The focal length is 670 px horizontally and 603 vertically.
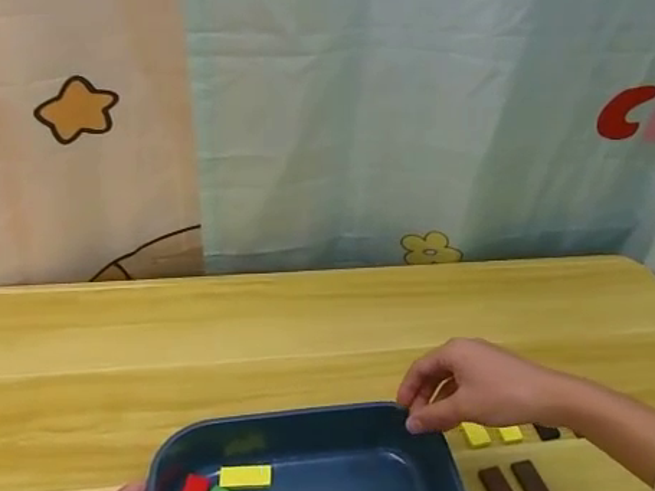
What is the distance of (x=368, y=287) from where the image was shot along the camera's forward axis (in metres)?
0.82

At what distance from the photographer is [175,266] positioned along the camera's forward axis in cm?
88.9

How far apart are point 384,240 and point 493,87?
0.27 meters

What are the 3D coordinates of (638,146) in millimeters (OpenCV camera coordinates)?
(408, -144, 851)

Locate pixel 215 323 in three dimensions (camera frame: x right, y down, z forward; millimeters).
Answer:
(-125, 96, 766)

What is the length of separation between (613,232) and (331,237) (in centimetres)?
41.2

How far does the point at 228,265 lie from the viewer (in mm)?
883

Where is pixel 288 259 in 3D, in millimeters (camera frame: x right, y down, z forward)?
(-52, 19, 898)

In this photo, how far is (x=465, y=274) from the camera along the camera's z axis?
855 millimetres

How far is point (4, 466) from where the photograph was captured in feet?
2.00

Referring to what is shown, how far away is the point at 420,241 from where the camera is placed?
88.8 centimetres

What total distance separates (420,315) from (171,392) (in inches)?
11.55

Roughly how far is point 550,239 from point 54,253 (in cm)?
65.0

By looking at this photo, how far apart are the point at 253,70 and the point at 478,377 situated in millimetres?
408

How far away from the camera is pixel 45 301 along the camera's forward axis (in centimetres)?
79.3

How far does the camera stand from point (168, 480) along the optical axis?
579mm

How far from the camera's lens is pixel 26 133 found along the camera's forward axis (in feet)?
2.30

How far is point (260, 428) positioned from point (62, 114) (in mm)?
400
